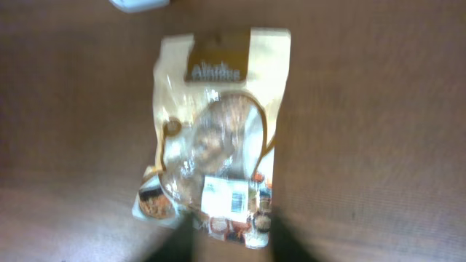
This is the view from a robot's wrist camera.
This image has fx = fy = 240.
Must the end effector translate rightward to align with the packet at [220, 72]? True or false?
False.
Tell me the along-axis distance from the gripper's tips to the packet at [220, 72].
0.196 metres.
